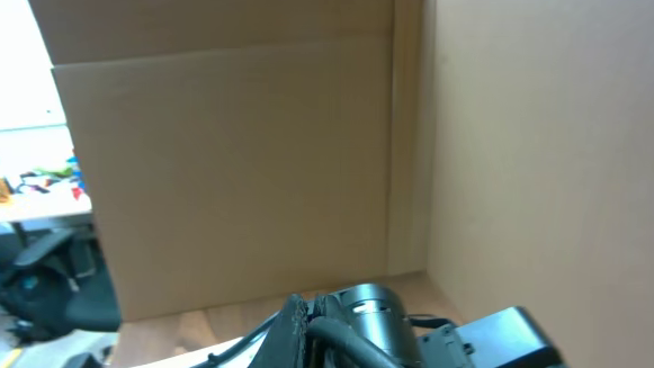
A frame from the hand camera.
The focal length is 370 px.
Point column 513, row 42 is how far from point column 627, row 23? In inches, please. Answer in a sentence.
The Euclidean distance from point column 627, row 23 to point column 513, row 42 measures 6.7 inches.
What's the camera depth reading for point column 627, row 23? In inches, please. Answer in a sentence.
The camera's distance to point column 627, row 23 comes out to 15.5 inches.
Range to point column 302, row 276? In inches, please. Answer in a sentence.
The estimated depth of point column 302, row 276 from the camera is 37.3 inches.
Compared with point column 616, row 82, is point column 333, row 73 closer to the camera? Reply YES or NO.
NO.
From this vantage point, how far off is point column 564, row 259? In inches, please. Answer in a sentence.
Point column 564, row 259 has a depth from the camera of 20.8 inches.
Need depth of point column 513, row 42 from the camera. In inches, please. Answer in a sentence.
The scene depth at point column 513, row 42 is 21.8 inches.
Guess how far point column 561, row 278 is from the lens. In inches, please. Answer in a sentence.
Point column 561, row 278 lies at roughly 21.3 inches from the camera.
